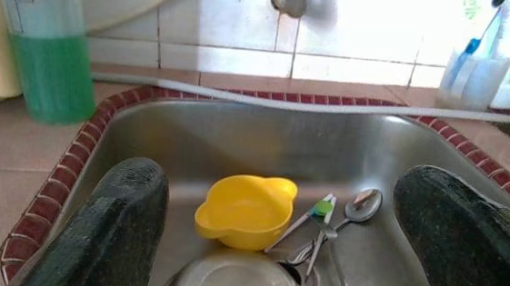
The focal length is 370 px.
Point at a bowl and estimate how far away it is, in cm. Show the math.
Location: (245, 212)
Endpoints: (202, 204), (290, 218)
Apparent span = sqrt((290 - 202)^2 + (218 - 204)^2) = 89 px
True span ≈ 10.3 cm
Distance from the camera = focal length * true span / apparent span = 370 * 10.3 / 89 = 42.8 cm
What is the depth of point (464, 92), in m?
0.46
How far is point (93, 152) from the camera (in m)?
0.32
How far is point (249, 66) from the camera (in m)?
0.51
